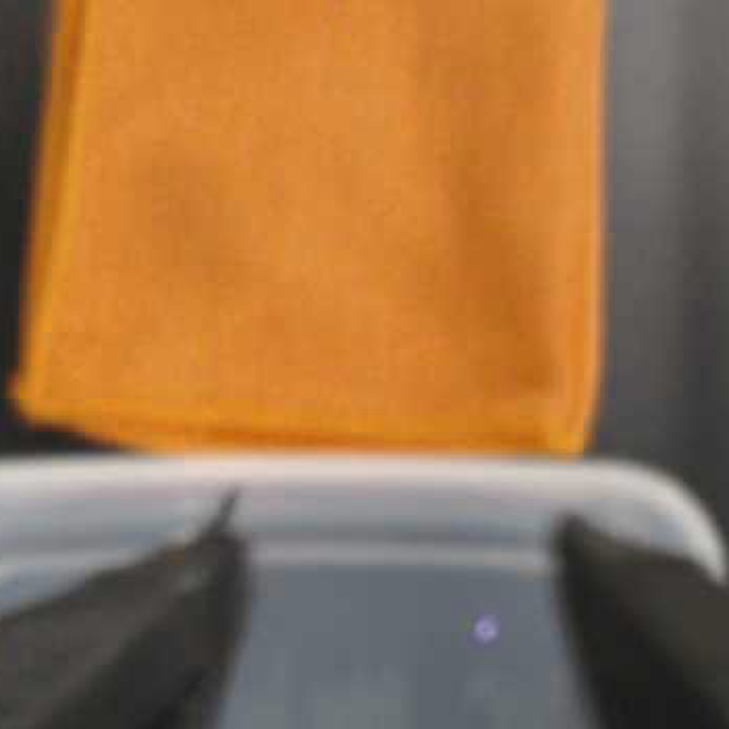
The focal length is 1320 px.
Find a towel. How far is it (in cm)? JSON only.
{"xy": [318, 221], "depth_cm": 36.3}
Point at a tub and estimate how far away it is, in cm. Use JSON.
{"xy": [266, 499], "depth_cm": 32.1}
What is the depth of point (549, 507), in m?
0.324
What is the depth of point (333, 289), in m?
0.360
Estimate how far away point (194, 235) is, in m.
0.362
